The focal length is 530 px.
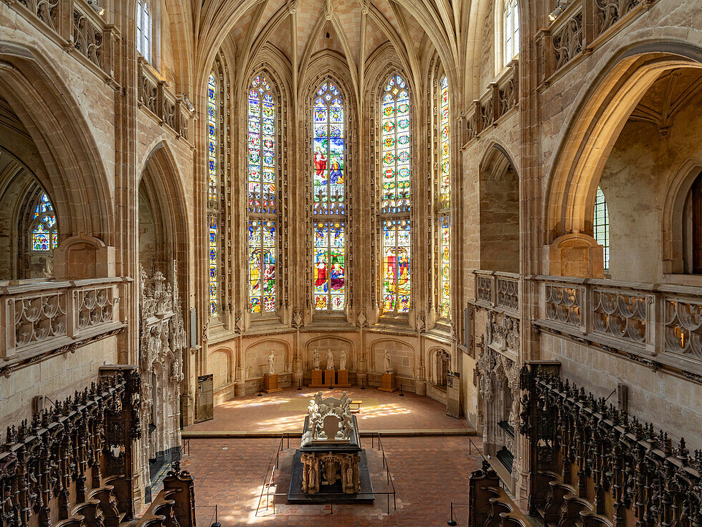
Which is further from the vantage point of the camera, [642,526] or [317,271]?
[317,271]

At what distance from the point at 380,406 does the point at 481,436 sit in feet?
13.8

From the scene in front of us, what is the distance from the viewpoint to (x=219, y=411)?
17275mm

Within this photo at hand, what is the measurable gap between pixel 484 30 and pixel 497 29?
1.09 metres

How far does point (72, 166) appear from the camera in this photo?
30.6 ft

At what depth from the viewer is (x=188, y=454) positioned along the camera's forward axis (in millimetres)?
13272

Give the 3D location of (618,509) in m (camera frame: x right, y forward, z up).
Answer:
(3.32, 6.67, -3.05)

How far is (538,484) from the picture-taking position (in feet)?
31.2

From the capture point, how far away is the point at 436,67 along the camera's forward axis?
1892cm

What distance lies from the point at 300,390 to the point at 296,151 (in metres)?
9.26

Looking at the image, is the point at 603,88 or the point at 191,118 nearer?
the point at 603,88

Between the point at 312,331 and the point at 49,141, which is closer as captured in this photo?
the point at 49,141

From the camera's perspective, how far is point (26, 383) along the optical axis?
6.85 m

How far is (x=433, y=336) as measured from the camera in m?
18.7

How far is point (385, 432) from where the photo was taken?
14.4 meters

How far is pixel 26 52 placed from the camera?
729cm

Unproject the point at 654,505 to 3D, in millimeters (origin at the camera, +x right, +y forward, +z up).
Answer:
(3338, 5932, -2667)

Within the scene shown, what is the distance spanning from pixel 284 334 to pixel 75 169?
12315 mm

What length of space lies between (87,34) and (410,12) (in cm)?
1062

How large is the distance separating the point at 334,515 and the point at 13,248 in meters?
16.6

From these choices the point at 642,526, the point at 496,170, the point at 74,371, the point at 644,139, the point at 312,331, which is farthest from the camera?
the point at 312,331

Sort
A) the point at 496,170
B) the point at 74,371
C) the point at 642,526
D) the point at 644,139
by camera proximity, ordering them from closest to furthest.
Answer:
the point at 642,526
the point at 74,371
the point at 644,139
the point at 496,170

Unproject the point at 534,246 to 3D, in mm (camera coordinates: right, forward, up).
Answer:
(3479, 10157, 320)
